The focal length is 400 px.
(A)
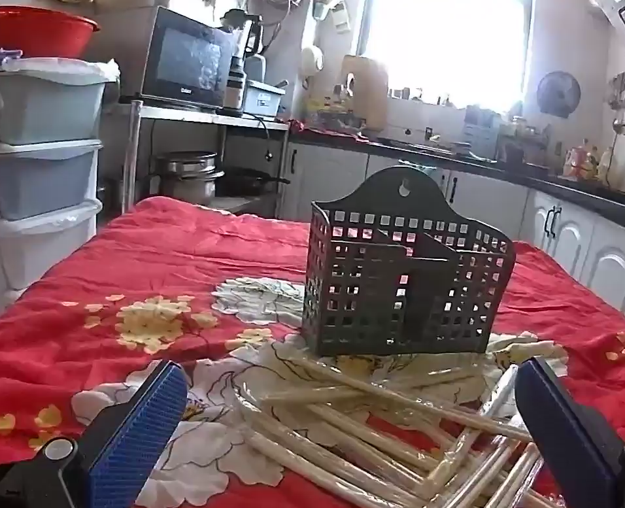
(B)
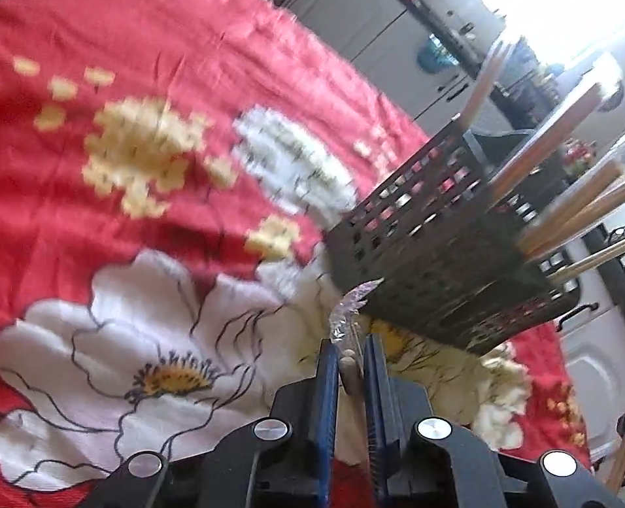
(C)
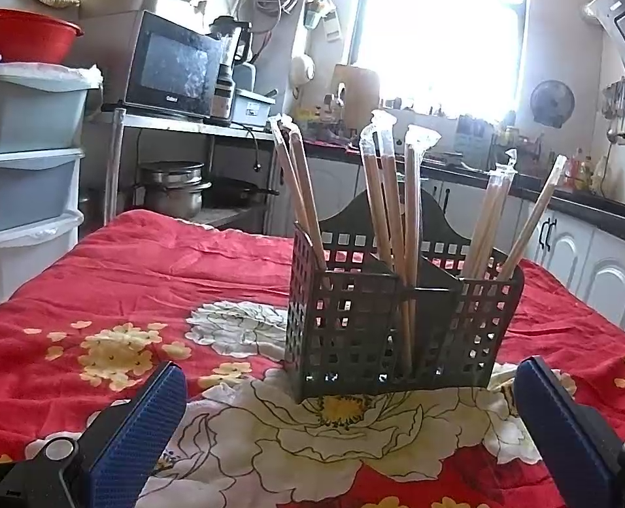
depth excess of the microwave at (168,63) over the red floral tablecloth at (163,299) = 0.6 metres.
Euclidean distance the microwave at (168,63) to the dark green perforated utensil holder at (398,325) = 1.0 metres.
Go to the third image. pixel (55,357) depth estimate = 0.3 metres.
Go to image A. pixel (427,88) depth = 2.4 metres.
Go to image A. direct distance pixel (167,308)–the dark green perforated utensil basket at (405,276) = 0.2 metres.
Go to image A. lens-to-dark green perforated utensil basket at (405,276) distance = 0.3 metres.
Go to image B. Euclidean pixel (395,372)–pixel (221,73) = 0.3 metres.
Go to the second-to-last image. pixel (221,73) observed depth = 0.3 metres.
